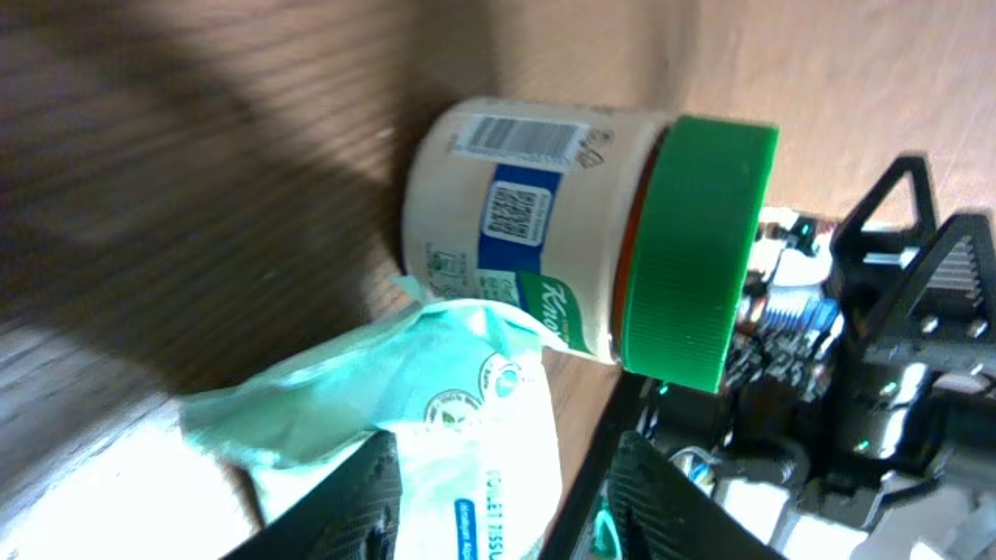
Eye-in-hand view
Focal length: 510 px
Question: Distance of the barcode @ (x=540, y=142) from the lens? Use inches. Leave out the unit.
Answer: 4.5

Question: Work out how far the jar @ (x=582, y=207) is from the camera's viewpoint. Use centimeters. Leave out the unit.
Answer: 10.5

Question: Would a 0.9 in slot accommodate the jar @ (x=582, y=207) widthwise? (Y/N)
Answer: N

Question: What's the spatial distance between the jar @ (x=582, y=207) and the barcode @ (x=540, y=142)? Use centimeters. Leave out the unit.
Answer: 2.0

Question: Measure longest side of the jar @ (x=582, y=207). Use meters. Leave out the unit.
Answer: 0.078

